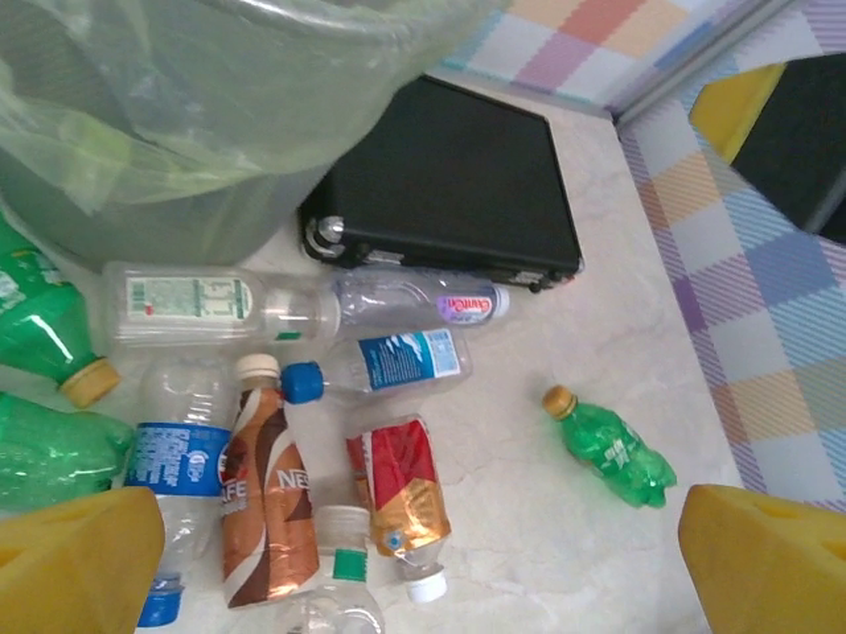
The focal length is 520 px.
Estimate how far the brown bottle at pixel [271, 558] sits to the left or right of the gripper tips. left by 0.087 metres
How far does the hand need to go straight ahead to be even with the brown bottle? 0.148 metres
